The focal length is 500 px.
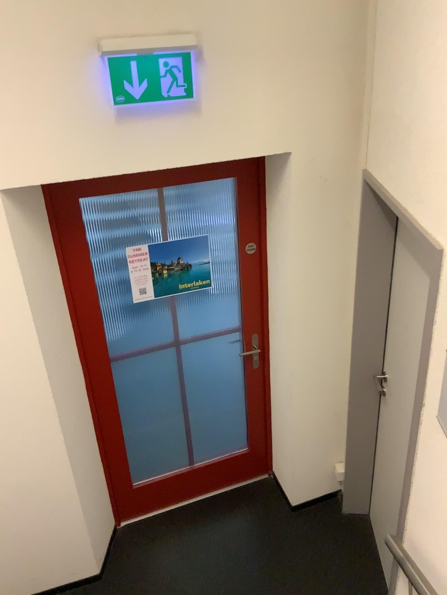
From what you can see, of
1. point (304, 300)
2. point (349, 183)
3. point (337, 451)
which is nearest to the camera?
point (349, 183)

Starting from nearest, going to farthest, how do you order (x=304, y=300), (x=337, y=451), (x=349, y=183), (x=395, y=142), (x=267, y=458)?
(x=395, y=142)
(x=349, y=183)
(x=304, y=300)
(x=337, y=451)
(x=267, y=458)

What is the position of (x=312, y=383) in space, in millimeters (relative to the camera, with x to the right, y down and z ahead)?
(480, 497, 2658)

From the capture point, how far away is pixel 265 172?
239cm

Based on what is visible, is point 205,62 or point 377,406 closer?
point 205,62

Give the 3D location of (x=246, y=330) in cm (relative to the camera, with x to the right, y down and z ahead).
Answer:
(14, 22, 280)

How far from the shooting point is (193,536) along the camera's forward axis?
2.84m

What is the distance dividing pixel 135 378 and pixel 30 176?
4.25 feet

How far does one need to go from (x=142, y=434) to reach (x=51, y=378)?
0.96m

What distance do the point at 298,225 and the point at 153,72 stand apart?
90 cm

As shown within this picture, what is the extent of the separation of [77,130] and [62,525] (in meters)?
1.87

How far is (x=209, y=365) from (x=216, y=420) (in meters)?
0.43

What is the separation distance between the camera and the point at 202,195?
2.42m

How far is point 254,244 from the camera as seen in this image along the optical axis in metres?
2.56

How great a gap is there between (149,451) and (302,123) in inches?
87.8

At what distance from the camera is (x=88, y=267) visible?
2.32 meters

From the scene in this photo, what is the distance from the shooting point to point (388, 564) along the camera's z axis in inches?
80.4

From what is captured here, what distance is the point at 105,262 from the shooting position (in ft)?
7.76

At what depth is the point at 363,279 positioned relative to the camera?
233cm

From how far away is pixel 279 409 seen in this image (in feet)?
8.91

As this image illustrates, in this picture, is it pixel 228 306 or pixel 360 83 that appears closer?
pixel 360 83

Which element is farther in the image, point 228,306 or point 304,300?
point 228,306

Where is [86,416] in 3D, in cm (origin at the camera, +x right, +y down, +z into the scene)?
(-69, 63, 249)
